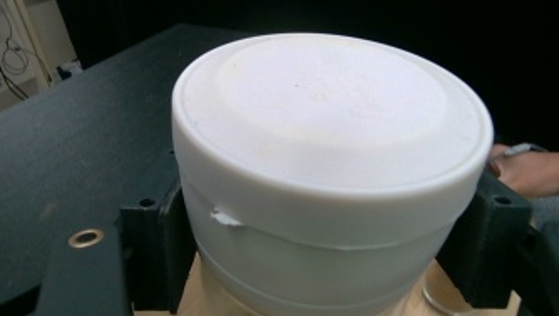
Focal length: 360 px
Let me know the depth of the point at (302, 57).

3.2 inches

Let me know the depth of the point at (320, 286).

2.6 inches

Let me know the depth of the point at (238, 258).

2.6 inches

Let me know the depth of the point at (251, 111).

2.6 inches

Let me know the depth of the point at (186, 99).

2.7 inches

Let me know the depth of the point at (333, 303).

2.7 inches

